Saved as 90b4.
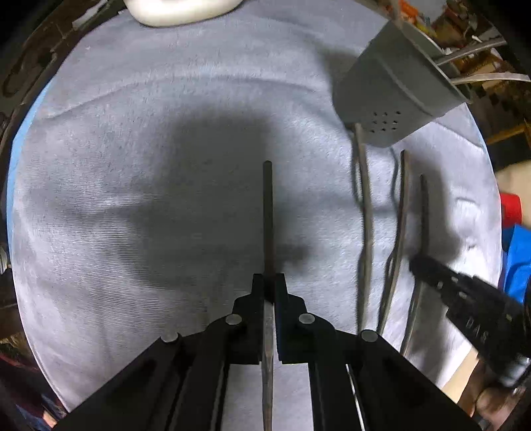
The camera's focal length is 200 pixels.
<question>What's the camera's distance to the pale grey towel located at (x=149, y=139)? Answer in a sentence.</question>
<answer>Looking through the camera, the pale grey towel located at (x=149, y=139) is about 0.12 meters away.</answer>
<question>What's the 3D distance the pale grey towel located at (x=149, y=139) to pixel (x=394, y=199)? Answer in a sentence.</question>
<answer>The direct distance between the pale grey towel located at (x=149, y=139) and pixel (x=394, y=199) works out to 0.19 meters.</answer>
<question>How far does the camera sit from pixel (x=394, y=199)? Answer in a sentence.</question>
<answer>Looking through the camera, pixel (x=394, y=199) is about 0.14 meters away.</answer>
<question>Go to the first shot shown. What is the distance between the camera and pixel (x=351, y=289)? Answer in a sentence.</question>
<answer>The camera sees pixel (x=351, y=289) at a depth of 0.13 meters.</answer>
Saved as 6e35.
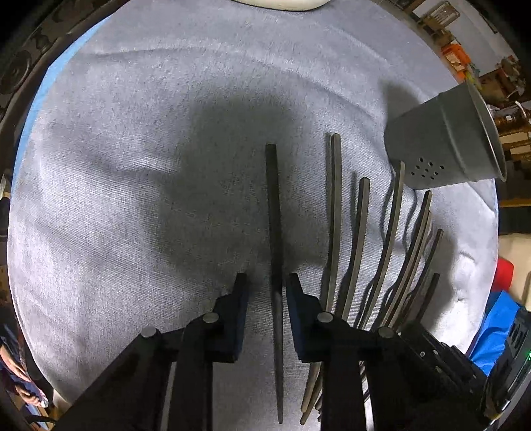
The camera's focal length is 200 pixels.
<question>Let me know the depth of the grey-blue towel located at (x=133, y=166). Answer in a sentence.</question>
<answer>The grey-blue towel located at (x=133, y=166) lies at roughly 0.11 meters from the camera.</answer>
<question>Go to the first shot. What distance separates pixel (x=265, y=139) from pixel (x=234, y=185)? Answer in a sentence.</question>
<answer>Going straight from pixel (x=265, y=139) to pixel (x=234, y=185) covers 0.04 meters.</answer>
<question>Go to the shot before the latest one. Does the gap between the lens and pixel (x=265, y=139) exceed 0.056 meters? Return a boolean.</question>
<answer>True</answer>
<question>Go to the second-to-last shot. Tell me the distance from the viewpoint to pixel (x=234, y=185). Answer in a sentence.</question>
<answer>Pixel (x=234, y=185) has a depth from the camera of 0.12 meters.</answer>
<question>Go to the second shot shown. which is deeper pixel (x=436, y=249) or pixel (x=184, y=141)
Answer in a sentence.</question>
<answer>Ranking pixel (x=436, y=249) and pixel (x=184, y=141) by depth, the farther comes out as pixel (x=436, y=249).</answer>
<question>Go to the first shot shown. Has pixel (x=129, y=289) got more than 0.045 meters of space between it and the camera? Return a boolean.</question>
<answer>True</answer>
